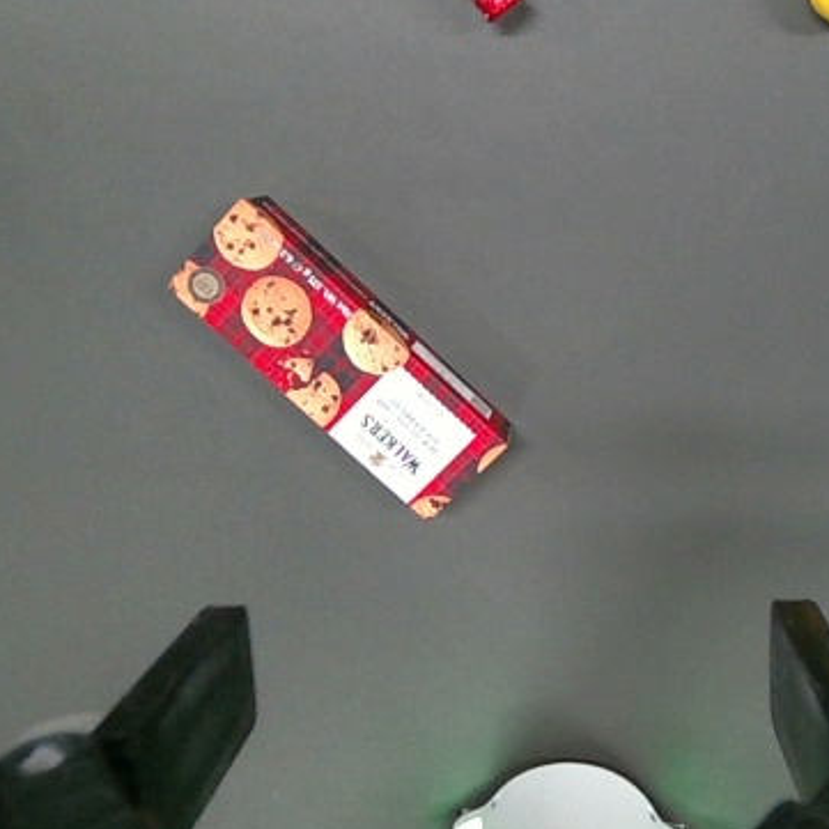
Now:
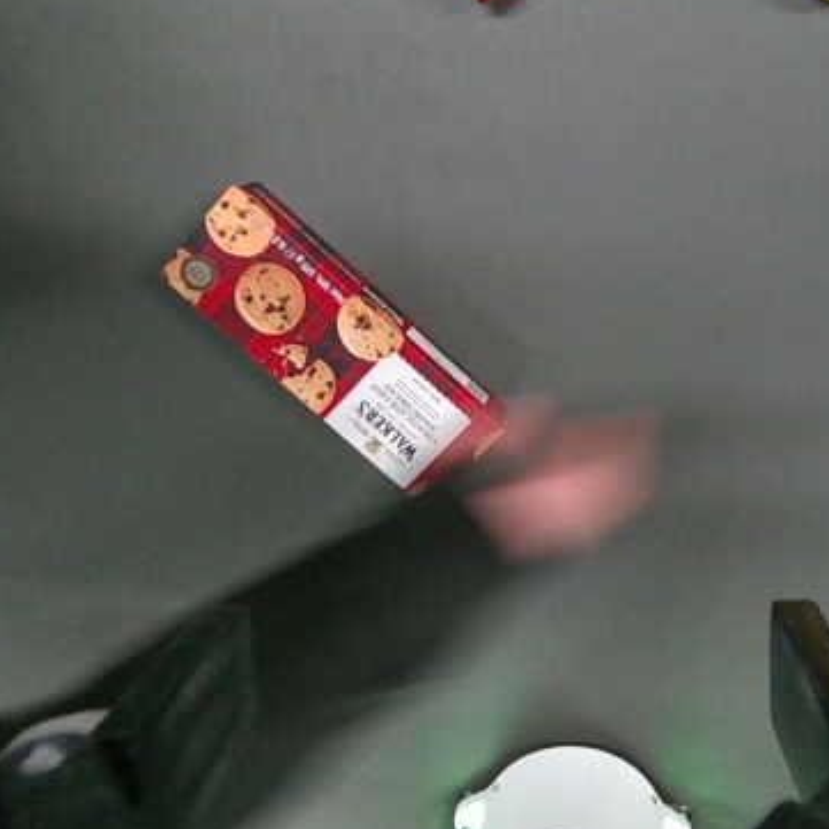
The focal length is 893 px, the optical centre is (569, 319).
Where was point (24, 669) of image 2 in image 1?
hidden
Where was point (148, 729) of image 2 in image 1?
on the gripper
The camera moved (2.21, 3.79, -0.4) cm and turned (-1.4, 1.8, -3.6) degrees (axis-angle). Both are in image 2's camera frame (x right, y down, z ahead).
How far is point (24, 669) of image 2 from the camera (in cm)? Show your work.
Same point in image 1: hidden, so can't triangulate
Estimated depth ~ 67.6 cm
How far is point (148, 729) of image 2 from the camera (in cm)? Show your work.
Same point in image 1: it moves with the camera, so can't triangulate
Estimated depth ~ 11.5 cm
